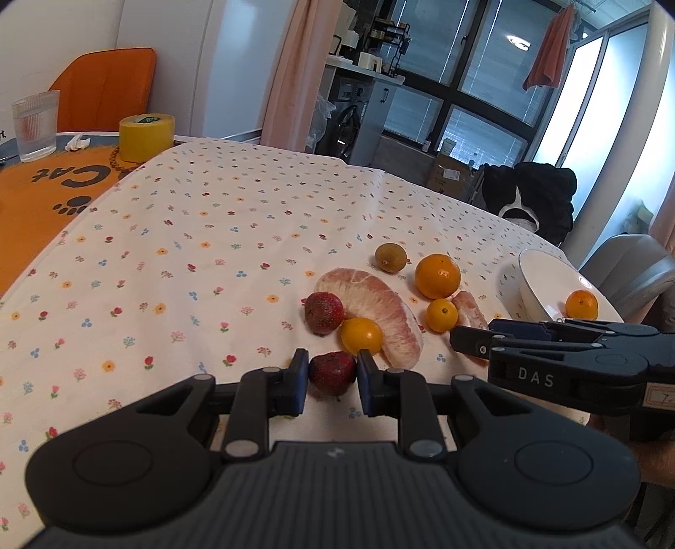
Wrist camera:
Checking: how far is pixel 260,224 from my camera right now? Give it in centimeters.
Approximately 27.7 cm.
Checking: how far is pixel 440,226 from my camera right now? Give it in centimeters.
Approximately 38.2 cm.
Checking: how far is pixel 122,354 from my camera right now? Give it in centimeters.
Approximately 14.4 cm.
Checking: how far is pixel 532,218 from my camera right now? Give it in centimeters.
Approximately 104.6 cm.
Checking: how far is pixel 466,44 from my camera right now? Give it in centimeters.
Approximately 192.1 cm.
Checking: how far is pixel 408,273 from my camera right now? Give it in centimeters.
Approximately 28.4 cm.
